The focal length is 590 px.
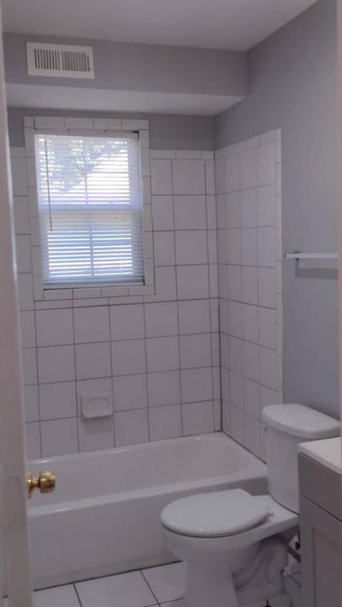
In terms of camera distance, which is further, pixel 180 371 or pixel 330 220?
pixel 180 371

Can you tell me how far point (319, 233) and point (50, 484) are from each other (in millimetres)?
1767

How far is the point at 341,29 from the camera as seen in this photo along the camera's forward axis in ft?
3.40

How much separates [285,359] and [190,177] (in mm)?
1269

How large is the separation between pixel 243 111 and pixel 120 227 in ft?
3.04

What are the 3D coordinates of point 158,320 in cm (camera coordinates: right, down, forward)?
(-7, 10, 344)

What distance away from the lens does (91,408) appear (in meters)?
3.32

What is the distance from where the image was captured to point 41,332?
10.6 feet

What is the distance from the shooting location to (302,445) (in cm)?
193

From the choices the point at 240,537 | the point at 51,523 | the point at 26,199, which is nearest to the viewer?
the point at 240,537

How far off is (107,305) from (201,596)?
1603 mm

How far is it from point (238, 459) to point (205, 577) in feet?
3.20

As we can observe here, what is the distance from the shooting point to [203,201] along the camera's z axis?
348 centimetres

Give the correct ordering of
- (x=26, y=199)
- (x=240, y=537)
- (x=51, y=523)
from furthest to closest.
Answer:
(x=26, y=199)
(x=51, y=523)
(x=240, y=537)

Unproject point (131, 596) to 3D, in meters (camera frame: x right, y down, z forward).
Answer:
(-0.17, 1.28, 2.59)

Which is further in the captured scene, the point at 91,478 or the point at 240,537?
the point at 91,478

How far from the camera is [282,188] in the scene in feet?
8.89

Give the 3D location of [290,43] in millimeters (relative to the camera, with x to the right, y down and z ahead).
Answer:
(524, -1144, 2581)

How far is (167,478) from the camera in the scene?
343 centimetres

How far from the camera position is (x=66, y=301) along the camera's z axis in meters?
3.27

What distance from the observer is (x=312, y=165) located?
2455 millimetres

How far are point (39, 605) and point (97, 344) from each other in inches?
52.1

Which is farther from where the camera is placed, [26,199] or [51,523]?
[26,199]
